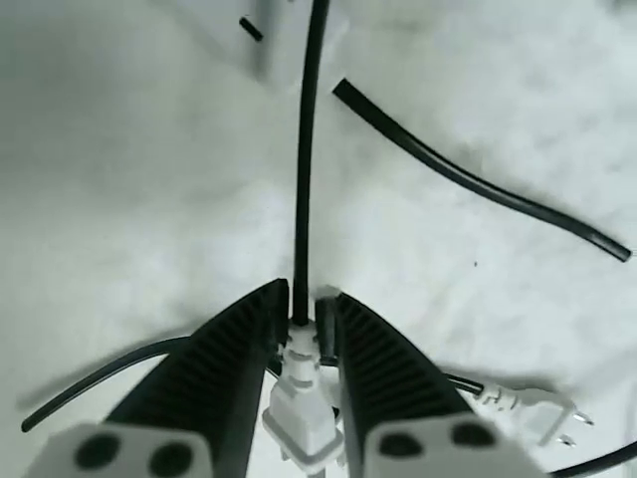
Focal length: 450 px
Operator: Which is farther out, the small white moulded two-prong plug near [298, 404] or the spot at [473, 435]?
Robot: the small white moulded two-prong plug near [298, 404]
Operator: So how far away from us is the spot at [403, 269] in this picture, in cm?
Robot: 16.3 cm
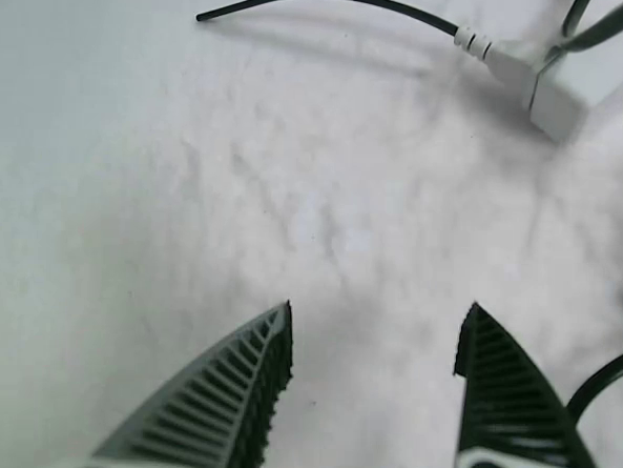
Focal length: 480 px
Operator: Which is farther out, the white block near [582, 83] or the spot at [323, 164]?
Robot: the spot at [323, 164]
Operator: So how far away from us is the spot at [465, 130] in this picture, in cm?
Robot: 16.3 cm
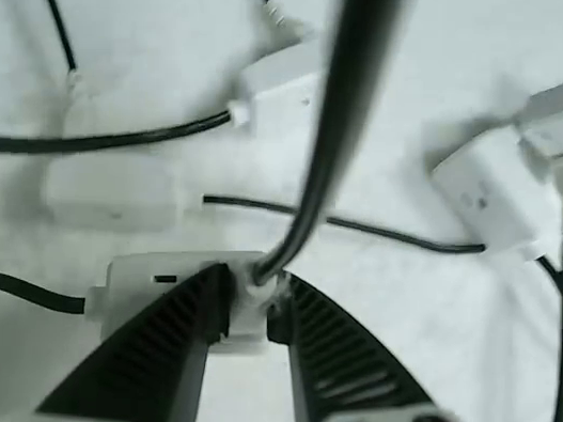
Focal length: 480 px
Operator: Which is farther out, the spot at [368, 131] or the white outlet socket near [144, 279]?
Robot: the spot at [368, 131]
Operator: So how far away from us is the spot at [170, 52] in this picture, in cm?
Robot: 22.6 cm
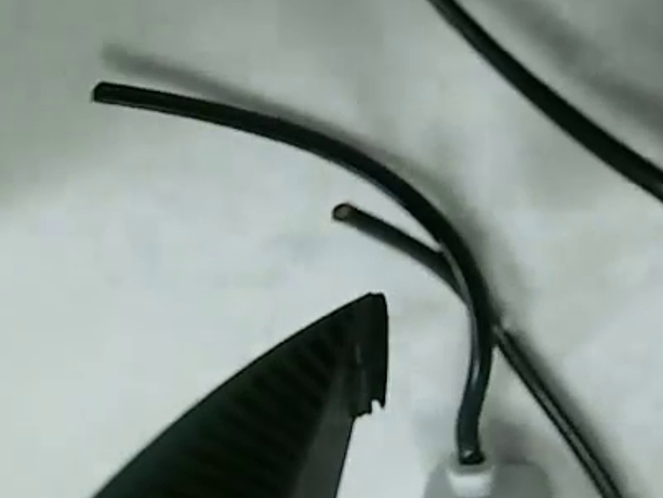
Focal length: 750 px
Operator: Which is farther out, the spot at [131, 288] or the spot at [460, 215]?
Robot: the spot at [131, 288]
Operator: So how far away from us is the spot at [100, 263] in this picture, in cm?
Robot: 17.2 cm
